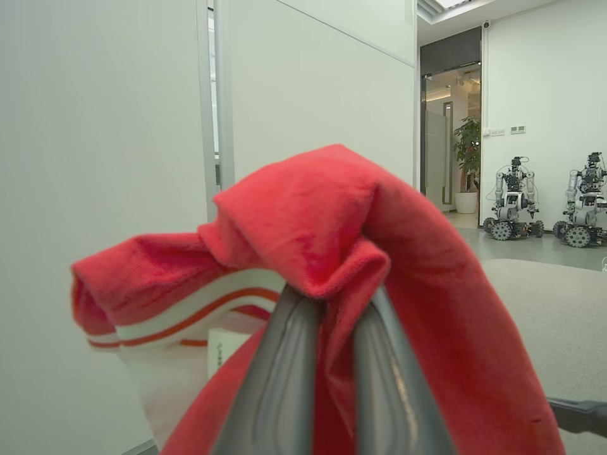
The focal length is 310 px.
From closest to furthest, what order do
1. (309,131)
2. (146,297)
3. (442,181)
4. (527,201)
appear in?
(146,297), (309,131), (527,201), (442,181)

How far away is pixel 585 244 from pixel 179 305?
3.918 meters

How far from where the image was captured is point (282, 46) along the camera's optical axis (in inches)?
36.04

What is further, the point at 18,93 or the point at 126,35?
the point at 126,35

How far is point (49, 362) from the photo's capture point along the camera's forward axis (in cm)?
62.2

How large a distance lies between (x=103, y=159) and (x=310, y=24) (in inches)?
29.43

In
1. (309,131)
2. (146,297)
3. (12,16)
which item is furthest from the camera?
(309,131)

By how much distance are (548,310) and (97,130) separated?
1.090 metres

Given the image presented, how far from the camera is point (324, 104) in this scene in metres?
1.040

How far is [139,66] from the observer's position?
2.230 ft

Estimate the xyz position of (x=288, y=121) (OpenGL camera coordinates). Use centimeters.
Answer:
(-4.6, 33.0, -95.3)

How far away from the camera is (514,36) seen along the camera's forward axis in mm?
3375

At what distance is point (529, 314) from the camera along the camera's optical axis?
673 mm

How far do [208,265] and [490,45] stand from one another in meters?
4.840

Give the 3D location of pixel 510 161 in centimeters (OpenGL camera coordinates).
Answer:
(255.1, 81.3, -357.3)

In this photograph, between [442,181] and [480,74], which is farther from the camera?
[442,181]

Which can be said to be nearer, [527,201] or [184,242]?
[184,242]

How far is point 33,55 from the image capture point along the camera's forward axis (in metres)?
0.560

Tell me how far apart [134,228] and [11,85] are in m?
0.334

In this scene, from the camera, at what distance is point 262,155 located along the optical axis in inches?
35.57

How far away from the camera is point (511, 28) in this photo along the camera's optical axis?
3386mm

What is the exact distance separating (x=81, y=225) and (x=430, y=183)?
4710 mm

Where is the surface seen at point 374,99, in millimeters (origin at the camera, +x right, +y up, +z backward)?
(290, 520, -1215)
